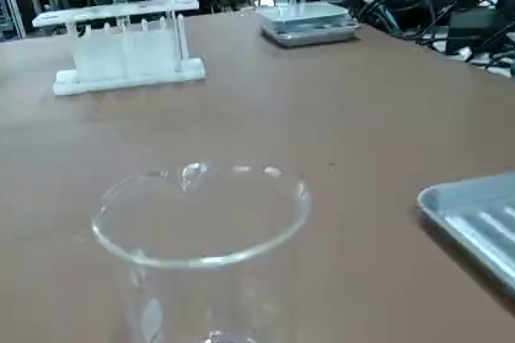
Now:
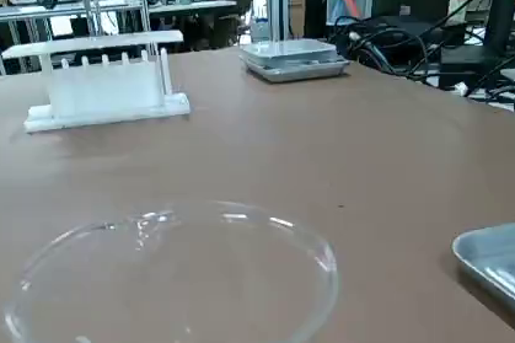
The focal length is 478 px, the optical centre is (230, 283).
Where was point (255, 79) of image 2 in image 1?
[268, 43]
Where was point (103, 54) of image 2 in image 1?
[124, 19]
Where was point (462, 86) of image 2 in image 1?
[466, 51]
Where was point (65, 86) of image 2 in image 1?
[89, 51]
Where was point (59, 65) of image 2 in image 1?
[83, 31]
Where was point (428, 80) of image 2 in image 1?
[435, 45]
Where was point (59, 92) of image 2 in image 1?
[84, 57]
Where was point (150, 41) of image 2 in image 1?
[168, 9]
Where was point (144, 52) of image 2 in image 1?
[163, 19]
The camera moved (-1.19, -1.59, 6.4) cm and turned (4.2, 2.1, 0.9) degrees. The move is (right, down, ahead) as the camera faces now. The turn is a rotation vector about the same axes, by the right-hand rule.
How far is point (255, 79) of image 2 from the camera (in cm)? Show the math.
Match in image 1: (268, 43)
Lens distortion: small
Corrected for the turn = (268, 43) rotated by (-4.2, -2.1, -0.9) degrees = (246, 85)
Disparity in x = 246 - 255 = -9 px, too small to triangulate
Estimated depth ≈ 83.7 cm
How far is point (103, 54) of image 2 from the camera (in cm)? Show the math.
Match in image 1: (124, 19)
Lens distortion: small
Corrected for the turn = (124, 19) rotated by (-4.2, -2.1, -0.9) degrees = (106, 63)
Disparity in y = 63 - 54 = 9 px, too small to triangulate
Estimated depth ≈ 63.8 cm
